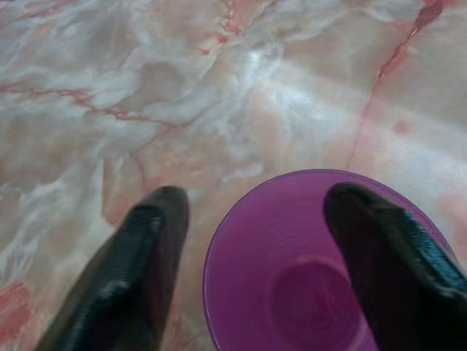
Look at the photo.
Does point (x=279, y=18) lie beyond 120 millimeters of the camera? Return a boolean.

true

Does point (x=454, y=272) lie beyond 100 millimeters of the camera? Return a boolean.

false

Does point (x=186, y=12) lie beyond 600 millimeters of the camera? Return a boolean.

false

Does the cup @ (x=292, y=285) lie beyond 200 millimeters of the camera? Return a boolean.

false

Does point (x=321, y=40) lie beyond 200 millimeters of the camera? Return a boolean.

true

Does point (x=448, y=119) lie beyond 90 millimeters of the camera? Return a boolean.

true

